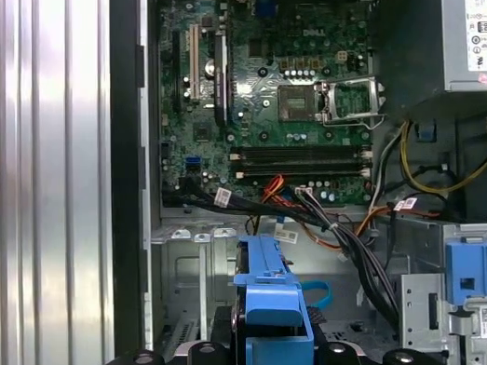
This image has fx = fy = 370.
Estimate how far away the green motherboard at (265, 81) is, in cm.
43.6
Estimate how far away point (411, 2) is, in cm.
34.6
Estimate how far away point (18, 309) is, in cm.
43.9
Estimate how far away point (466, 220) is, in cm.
41.8
